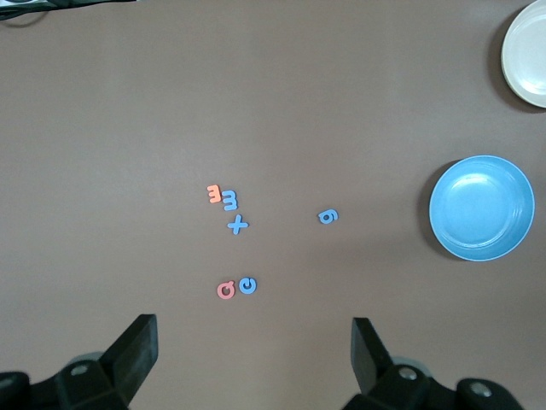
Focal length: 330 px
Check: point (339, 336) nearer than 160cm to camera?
Yes
